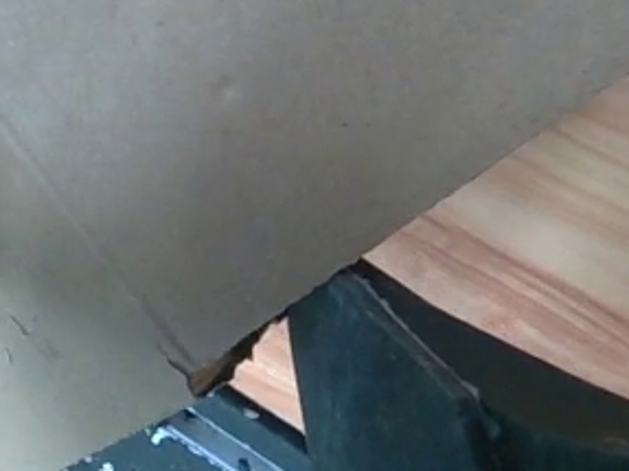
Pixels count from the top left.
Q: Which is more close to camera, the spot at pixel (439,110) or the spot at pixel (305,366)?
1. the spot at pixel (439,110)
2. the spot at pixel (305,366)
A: 1
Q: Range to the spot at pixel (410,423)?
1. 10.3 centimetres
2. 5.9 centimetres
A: 1
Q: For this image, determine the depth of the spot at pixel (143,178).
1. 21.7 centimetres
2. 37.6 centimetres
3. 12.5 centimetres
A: 3
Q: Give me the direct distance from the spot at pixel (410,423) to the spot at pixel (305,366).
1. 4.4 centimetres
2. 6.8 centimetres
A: 1
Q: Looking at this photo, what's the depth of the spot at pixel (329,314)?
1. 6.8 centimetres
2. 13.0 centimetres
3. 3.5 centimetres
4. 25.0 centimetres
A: 2
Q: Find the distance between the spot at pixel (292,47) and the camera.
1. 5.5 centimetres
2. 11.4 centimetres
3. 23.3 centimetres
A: 2
